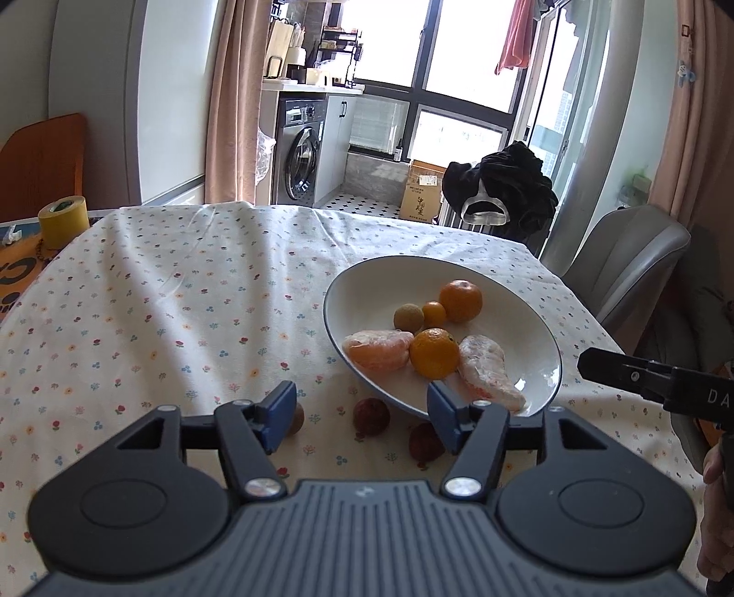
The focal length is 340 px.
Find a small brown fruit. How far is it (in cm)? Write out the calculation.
Location: (408, 317)
Edges: (394, 314), (424, 321)
Span in the image = sqrt((424 - 394)^2 + (321 - 314)^2) = 31 px
Actual span: about 2.7 cm
Distance = focal length * actual span / span in the image = 340 * 2.7 / 31 = 29.6 cm
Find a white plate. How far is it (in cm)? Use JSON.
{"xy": [532, 322], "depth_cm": 29.5}
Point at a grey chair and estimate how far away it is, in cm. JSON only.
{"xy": [629, 257], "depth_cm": 86.1}
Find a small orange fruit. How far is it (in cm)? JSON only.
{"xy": [434, 313], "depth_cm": 29.7}
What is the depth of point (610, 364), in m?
0.199
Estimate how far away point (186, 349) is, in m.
0.230
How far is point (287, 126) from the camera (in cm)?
147.8
